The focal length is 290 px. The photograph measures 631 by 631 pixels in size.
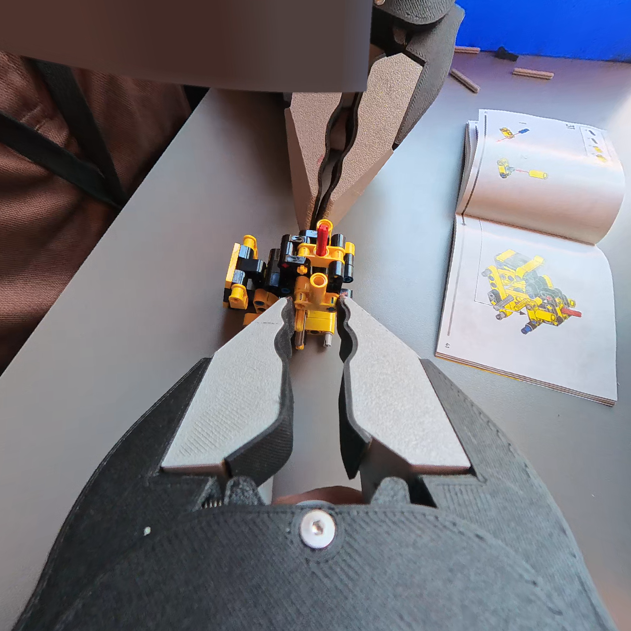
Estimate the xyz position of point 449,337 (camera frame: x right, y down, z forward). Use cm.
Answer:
(8.2, 1.4, 17.9)

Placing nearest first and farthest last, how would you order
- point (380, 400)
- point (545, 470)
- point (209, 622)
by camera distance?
point (209, 622) → point (380, 400) → point (545, 470)

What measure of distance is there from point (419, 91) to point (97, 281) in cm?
22.2

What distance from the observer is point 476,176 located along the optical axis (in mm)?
218

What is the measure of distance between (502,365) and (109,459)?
0.19m

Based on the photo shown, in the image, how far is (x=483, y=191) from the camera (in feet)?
0.71

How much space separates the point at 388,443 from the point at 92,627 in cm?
5.7

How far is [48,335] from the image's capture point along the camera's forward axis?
177 mm

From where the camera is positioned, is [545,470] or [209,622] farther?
[545,470]

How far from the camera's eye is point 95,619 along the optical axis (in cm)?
3.8

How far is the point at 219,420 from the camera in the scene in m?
0.07

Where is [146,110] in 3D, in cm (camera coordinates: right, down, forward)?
(-13.0, -15.7, 23.3)

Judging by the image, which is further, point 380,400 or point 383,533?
point 380,400

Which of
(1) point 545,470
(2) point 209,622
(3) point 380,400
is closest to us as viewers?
(2) point 209,622

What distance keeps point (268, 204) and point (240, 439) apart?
200 millimetres

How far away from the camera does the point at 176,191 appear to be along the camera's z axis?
0.23m

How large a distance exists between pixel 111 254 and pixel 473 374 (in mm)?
249

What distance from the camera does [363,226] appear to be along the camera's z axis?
0.727 feet

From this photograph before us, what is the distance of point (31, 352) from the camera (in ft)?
0.56

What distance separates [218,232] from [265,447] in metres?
0.18

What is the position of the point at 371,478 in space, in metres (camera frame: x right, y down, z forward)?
(0.014, 0.041, 0.071)

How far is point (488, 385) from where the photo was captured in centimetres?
16.7
